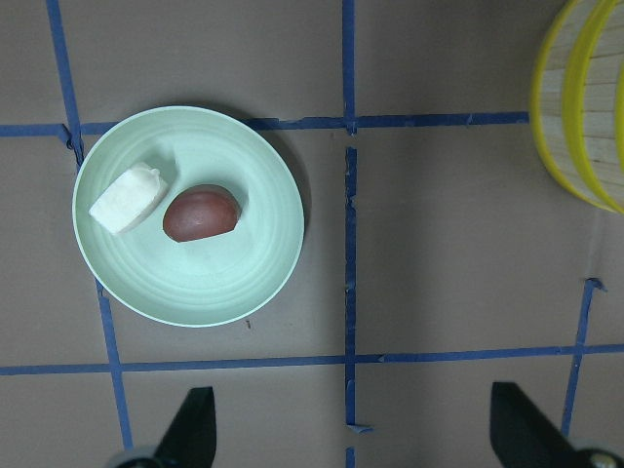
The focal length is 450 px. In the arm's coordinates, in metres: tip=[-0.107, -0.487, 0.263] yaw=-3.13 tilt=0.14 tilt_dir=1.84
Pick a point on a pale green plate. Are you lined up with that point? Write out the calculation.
Pale green plate: pixel (211, 282)
Spot straight below the gripper: (318, 225)
Gap right in the picture ≈ -0.105 m
Gap up in the picture ≈ -0.054 m
Picture right, in the arm's axes = (cos(yaw), sin(yaw)) = (cos(-3.13), sin(-3.13)) = (-1.000, -0.012)
Picture up, in the arm's axes = (-sin(yaw), cos(yaw)) = (0.012, -1.000)
Move = gap right * picture right + gap up * picture up = -0.105 * (-1.000, -0.012) + (-0.054) * (0.012, -1.000) = (0.104, 0.055) m
Goal = tip + move = (-0.107, -0.487) + (0.104, 0.055) = (-0.003, -0.432) m
Length of the move = sqrt(0.104^2 + 0.055^2) = 0.118 m
Lined up (within 0.02 m)? 0.118 >= 0.02, so no
